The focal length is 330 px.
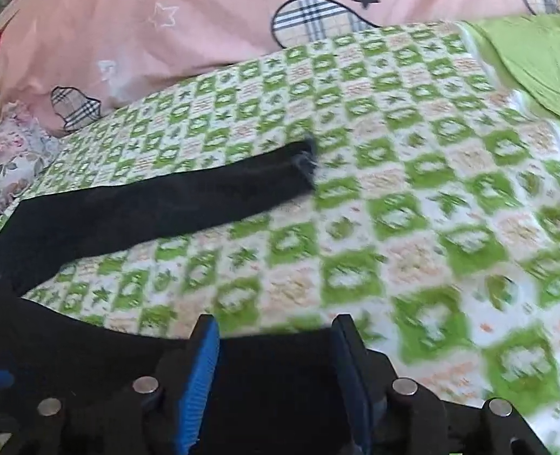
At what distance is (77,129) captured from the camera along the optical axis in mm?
667

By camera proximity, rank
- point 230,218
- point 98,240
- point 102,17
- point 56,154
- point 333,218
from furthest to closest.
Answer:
point 56,154, point 102,17, point 98,240, point 230,218, point 333,218

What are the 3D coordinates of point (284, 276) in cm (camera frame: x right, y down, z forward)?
(0.3, 3.4, 22.6)

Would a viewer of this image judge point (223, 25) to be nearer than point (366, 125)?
No

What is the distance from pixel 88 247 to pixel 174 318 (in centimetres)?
19.0

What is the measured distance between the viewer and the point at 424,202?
22.9cm

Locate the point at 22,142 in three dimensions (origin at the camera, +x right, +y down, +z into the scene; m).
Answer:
(-0.639, -0.218, 0.626)

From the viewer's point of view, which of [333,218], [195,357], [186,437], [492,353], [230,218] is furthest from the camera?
[230,218]

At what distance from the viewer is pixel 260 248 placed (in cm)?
26.0

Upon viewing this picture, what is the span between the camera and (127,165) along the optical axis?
0.483 meters

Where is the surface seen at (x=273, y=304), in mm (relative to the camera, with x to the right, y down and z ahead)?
(-4, 49, 210)

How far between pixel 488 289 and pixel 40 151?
0.884 m

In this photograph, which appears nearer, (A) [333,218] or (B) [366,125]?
(A) [333,218]

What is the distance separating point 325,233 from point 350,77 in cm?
28.1

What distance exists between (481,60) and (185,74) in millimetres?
499

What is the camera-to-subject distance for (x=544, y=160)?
0.212 metres

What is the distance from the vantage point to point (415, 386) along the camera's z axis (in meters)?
0.074

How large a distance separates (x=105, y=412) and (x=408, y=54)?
19.61 inches

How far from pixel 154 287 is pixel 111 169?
301mm

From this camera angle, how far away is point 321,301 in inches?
7.73

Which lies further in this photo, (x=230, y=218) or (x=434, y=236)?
(x=230, y=218)

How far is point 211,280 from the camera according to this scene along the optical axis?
0.255 m

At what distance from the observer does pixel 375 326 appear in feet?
0.553
